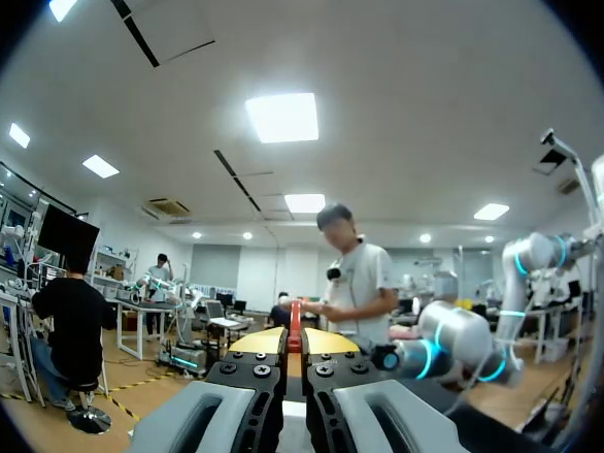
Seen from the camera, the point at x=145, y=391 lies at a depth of 1.177 metres.
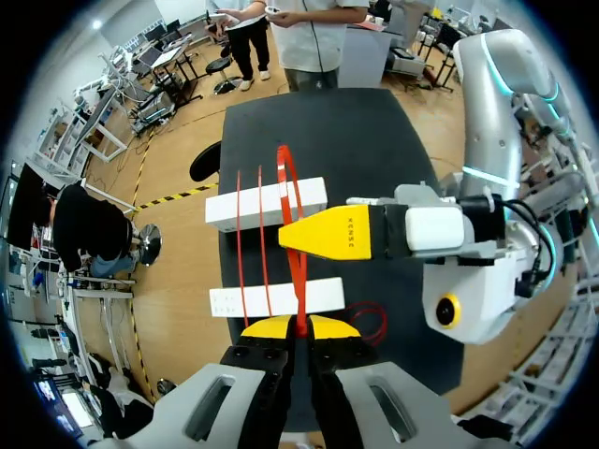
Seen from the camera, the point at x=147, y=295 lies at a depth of 1.266 metres.
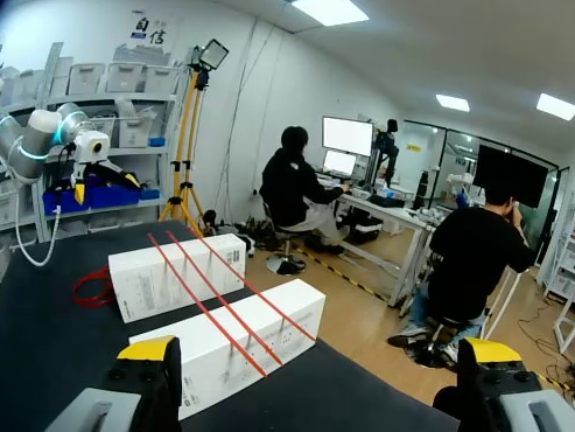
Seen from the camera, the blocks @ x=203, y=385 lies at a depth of 0.226 metres.
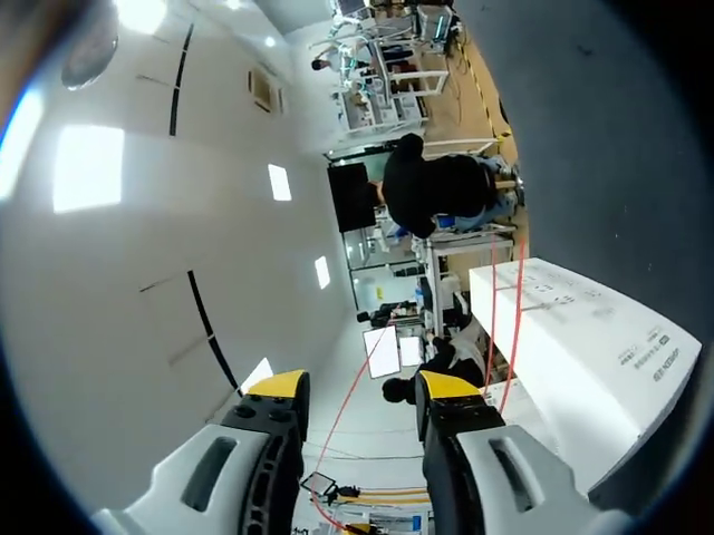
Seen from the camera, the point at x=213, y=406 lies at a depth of 1.507 metres.
